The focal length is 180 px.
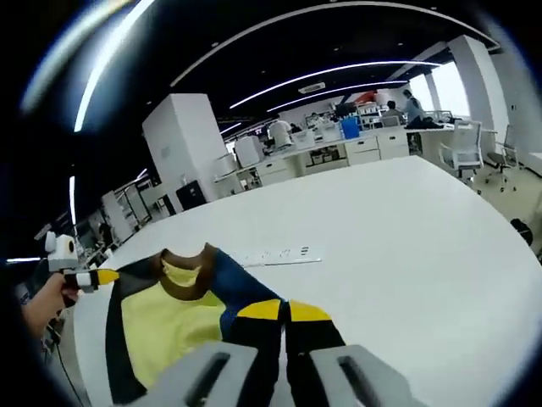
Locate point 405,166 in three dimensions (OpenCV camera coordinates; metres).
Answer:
(0.493, -0.202, 0.564)

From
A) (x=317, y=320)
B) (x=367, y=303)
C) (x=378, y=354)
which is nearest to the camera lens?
(x=317, y=320)

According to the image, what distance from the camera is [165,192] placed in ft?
9.31

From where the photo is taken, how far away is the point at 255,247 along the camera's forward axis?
16.96 inches

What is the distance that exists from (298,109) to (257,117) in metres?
1.50

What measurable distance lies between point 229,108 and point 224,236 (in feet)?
17.05

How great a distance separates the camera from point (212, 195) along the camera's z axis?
270.6cm

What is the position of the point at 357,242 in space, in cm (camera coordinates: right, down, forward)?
(14.6, 4.7, 31.7)

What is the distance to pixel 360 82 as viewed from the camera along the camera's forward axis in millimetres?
4433

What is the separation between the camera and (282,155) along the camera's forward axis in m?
2.18

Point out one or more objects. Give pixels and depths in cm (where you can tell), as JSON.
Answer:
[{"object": "white tabletop", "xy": [406, 246], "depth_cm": 25.2}, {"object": "garment", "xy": [169, 326]}]

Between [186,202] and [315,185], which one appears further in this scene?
[186,202]

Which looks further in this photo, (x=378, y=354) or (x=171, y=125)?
(x=171, y=125)

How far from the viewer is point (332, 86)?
15.710 feet

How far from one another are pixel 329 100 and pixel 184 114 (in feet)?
16.37

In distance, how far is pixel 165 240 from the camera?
76.8 centimetres

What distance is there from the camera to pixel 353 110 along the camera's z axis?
460.0 cm

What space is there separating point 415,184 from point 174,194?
3.33m
